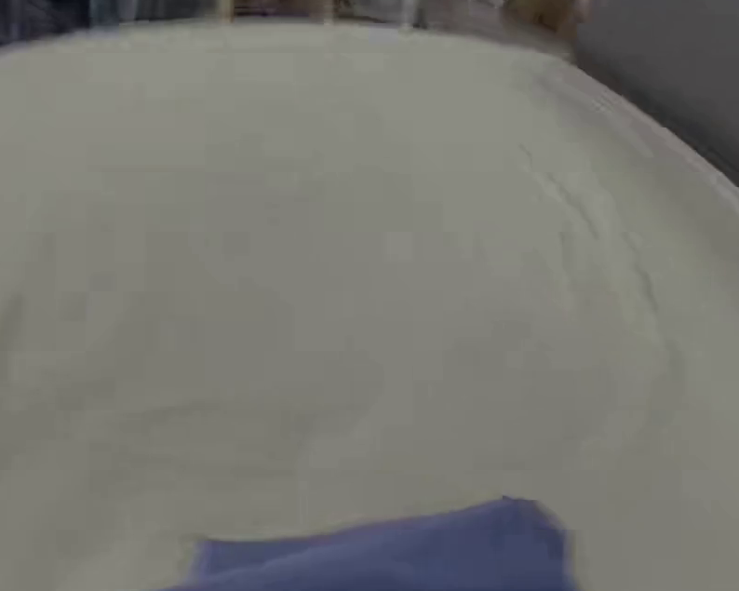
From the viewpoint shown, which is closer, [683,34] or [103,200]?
[103,200]

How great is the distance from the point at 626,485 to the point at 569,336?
135mm

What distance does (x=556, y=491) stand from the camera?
0.903ft

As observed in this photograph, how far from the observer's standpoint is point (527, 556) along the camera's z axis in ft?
0.789

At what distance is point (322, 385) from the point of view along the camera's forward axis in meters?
0.325

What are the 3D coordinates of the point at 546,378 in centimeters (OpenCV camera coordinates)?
(12.2, 5.6, 34.8)

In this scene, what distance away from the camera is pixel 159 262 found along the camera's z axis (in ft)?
1.328

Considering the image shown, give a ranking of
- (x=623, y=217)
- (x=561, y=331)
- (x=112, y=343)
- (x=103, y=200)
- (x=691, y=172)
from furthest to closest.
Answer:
(x=691, y=172) > (x=623, y=217) > (x=103, y=200) > (x=561, y=331) > (x=112, y=343)

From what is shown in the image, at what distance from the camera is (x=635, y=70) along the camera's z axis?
1.002 meters

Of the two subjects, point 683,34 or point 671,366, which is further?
point 683,34

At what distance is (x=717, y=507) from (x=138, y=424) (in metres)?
0.367

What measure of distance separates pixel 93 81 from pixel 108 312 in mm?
568

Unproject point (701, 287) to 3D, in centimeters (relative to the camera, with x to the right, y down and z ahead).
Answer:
(34.1, -2.2, 48.0)

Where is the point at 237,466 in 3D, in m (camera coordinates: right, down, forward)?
(-0.075, 0.089, 0.276)

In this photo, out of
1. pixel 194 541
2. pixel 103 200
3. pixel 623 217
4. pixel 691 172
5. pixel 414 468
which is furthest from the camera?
pixel 691 172

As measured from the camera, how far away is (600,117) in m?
0.888

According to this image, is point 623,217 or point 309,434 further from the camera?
point 623,217

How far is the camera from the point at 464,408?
1.053ft

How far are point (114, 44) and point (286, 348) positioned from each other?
2.937 feet

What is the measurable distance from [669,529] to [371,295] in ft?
0.863

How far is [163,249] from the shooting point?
0.418 metres

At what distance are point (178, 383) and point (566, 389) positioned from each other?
25.6cm

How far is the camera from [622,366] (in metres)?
0.367
